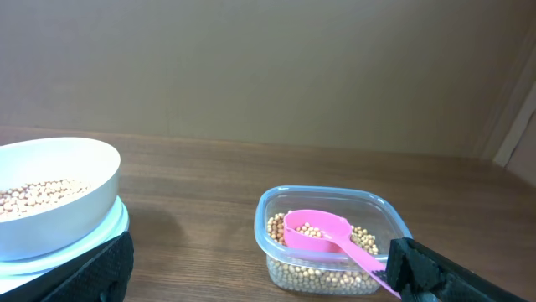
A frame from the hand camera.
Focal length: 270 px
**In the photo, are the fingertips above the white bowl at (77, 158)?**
No

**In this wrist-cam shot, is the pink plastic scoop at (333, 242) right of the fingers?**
Yes

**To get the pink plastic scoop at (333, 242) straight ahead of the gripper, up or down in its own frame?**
down

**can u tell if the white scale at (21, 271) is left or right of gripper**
left

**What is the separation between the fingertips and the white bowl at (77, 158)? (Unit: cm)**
36.0

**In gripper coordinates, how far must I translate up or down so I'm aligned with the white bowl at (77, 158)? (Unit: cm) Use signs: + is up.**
-8.6

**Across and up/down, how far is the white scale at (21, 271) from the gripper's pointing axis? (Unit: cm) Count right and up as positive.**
(-21.5, -12.4)

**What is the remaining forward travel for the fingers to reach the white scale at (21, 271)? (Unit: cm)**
9.8

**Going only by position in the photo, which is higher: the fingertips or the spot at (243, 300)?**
The fingertips

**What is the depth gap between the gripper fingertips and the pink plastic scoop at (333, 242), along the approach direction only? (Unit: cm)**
12.7

